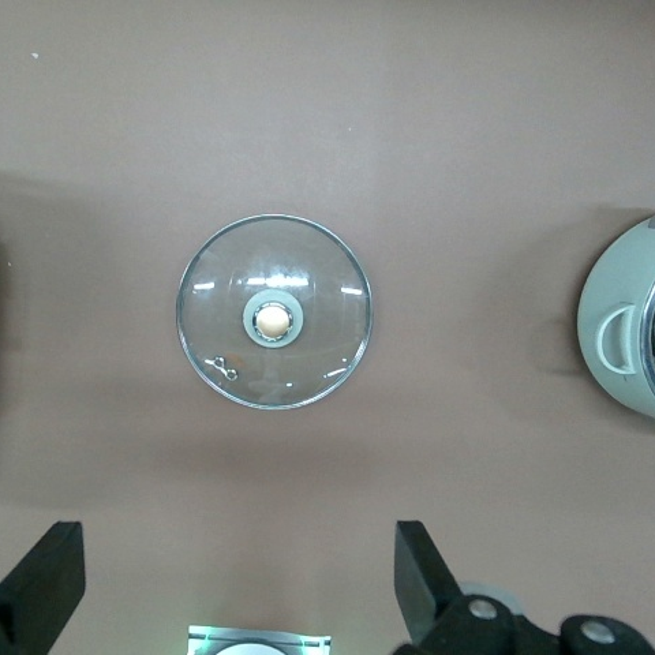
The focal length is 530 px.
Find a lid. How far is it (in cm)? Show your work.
Pixel: (274, 303)
Edges: (274, 214), (274, 408)
Size in the image = 408 - 214 = 194 px
Physical size ≈ 23.9 cm
Distance from the camera = focal length * physical size / size in the image = 530 * 23.9 / 194 = 65.3 cm
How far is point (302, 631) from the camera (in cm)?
71.6
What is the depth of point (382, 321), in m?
0.65
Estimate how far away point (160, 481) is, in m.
0.69
